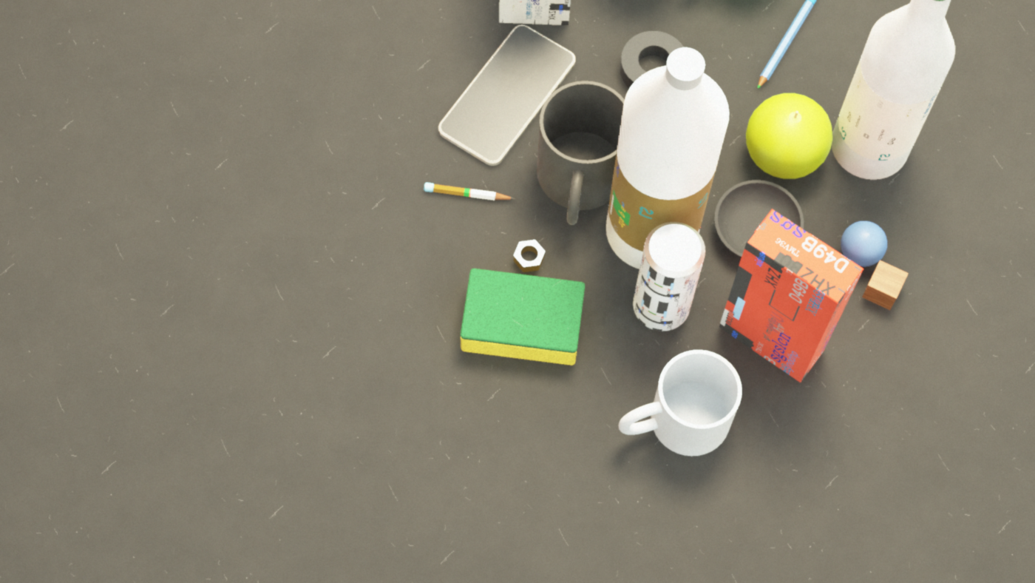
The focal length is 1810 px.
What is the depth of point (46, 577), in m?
1.579
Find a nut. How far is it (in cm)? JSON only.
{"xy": [531, 248], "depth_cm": 170.2}
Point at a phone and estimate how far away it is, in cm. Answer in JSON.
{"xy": [506, 95], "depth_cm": 176.4}
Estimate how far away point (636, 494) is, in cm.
161.8
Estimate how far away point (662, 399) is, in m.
1.570
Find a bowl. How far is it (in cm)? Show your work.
Location: (751, 211)
Edge pixels: (717, 230), (793, 196)
Apparent size = sqrt((793 - 717)**2 + (230 - 196)**2) = 83 px
Actual size ~ 8.0 cm
Distance = focal length * actual size / apparent size = 1810 * 8.0 / 83 = 174.5 cm
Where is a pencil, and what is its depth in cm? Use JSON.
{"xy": [786, 41], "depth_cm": 179.2}
